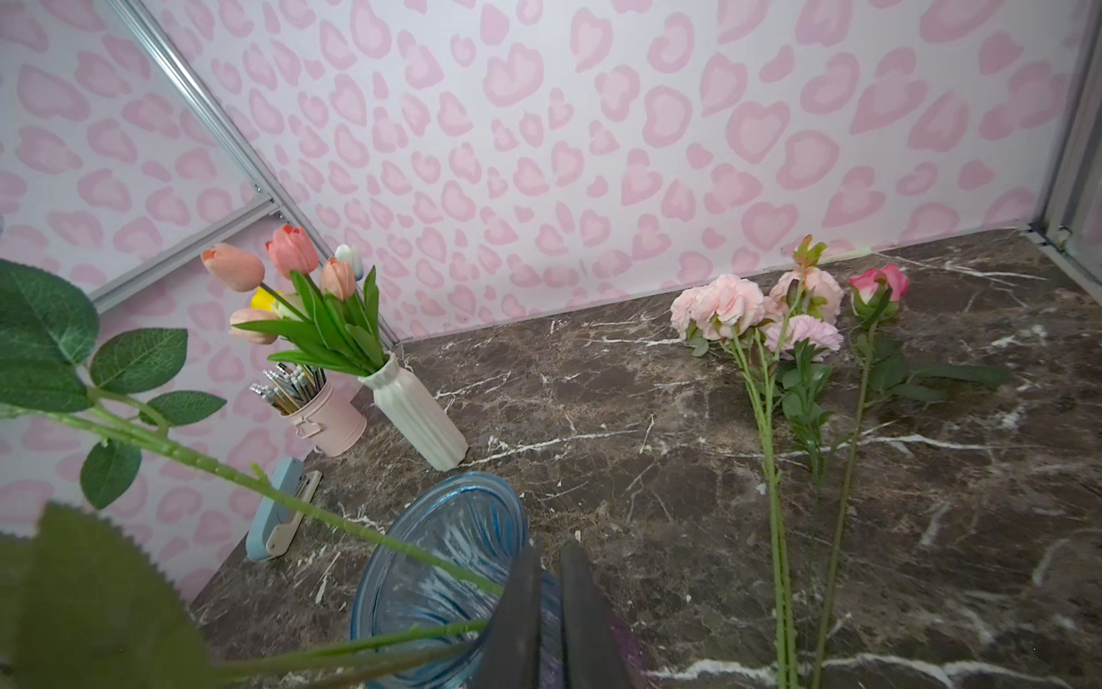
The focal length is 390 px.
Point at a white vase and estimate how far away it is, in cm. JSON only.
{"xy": [403, 400], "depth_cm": 50.0}
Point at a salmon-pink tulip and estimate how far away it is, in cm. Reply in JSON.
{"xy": [231, 264], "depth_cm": 33.6}
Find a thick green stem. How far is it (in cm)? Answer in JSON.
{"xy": [866, 364], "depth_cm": 40.5}
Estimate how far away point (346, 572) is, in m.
0.515
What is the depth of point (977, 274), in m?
0.439
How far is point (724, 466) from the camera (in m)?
0.403
